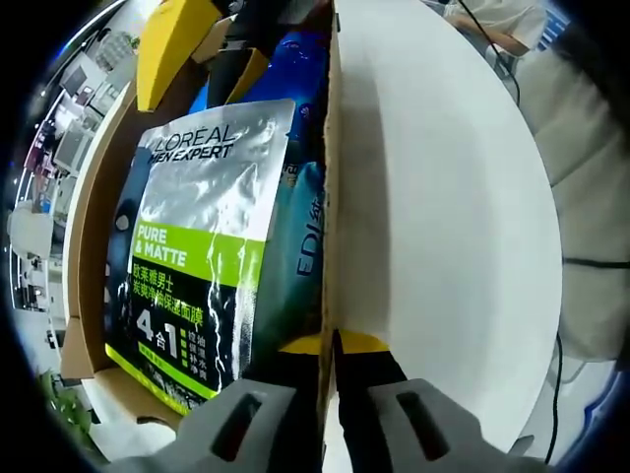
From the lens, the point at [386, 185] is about one hundred thirty-three millimetres away.
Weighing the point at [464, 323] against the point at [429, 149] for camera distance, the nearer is the point at [464, 323].
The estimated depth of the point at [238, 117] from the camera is eighty-one millimetres.
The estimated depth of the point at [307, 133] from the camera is ninety-two millimetres.
